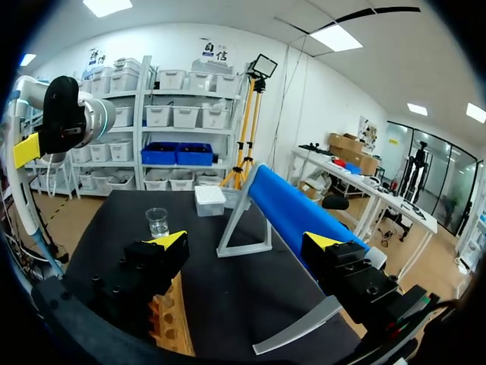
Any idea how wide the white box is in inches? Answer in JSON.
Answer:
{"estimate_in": 4.4}
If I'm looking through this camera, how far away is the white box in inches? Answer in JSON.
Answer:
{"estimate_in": 22.5}
